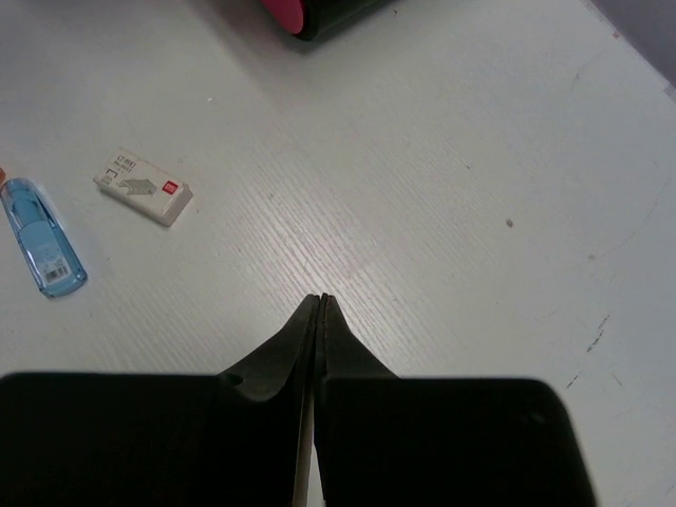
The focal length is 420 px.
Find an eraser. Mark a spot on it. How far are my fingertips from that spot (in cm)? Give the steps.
Where the fingertips would meet: at (320, 306), depth: about 14.9 cm
Eraser: at (130, 180), depth: about 27.6 cm
Forward = object depth - fingertip depth = 27.6 - 14.9 = 12.7 cm
Right of the fingertips: about -13.3 cm
Down from the fingertips: about -7.0 cm
Distance = sqrt(forward^2 + right^2 + down^2) = sqrt(12.7^2 + (-13.3)^2 + (-7.0)^2) = 19.7 cm
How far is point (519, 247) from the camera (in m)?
0.323
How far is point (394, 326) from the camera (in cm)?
29.5
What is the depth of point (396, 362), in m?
0.290
